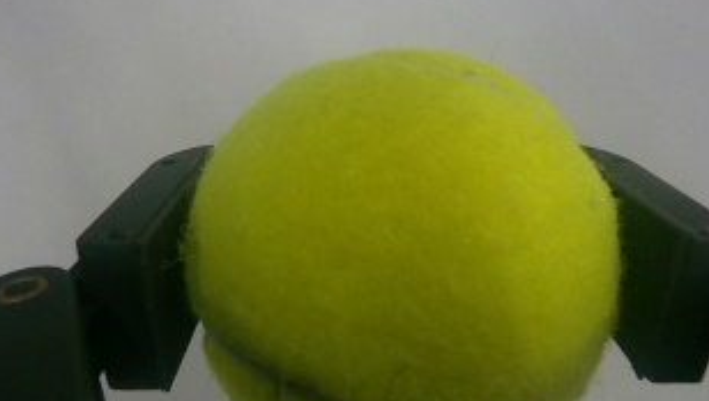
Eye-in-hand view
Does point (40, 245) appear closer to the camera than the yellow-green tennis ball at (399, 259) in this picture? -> No
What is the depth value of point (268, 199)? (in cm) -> Looks like 6.9 cm.
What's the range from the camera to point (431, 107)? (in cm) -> Its depth is about 7.1 cm.
